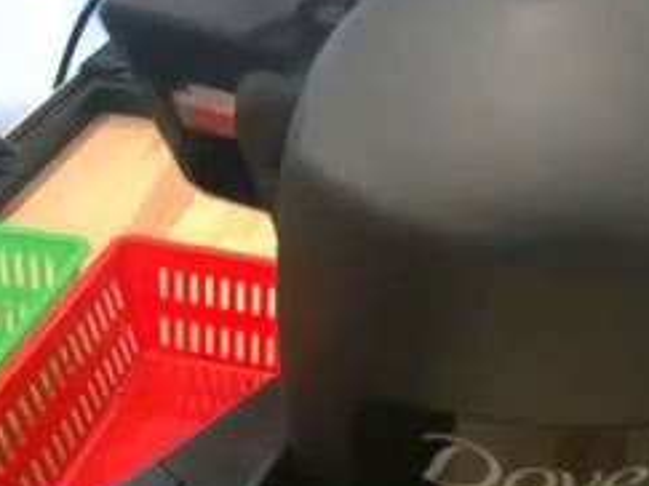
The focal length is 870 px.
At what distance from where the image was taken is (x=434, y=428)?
66 millimetres

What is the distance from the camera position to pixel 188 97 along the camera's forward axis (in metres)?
0.16

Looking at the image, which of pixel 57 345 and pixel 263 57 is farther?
pixel 57 345

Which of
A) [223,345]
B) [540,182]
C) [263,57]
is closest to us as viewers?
[540,182]

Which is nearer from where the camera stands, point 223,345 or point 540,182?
point 540,182

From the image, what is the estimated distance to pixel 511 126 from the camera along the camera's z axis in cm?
6.1

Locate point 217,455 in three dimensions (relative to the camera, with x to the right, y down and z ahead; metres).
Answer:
(-0.009, 0.018, 0.077)

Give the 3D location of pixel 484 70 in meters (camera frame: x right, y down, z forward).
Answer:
(0.012, -0.013, 0.064)

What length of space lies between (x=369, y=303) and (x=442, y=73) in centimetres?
1.8

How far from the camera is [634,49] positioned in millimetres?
62

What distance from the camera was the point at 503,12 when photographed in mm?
66

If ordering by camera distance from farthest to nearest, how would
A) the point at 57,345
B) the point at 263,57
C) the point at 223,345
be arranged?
the point at 223,345
the point at 57,345
the point at 263,57

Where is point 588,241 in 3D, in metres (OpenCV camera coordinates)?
(0.018, 0.000, 0.058)

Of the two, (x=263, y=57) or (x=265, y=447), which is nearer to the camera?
(x=265, y=447)

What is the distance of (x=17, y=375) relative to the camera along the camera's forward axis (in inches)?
12.86

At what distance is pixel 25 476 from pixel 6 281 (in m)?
0.10

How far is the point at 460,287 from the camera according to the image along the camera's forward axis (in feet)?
0.20

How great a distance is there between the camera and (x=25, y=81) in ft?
8.30

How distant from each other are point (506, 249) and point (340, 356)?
1.7 centimetres

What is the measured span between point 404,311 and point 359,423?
12 millimetres

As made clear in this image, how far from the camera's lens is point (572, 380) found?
2.39 inches

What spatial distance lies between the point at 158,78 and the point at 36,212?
1.224 feet
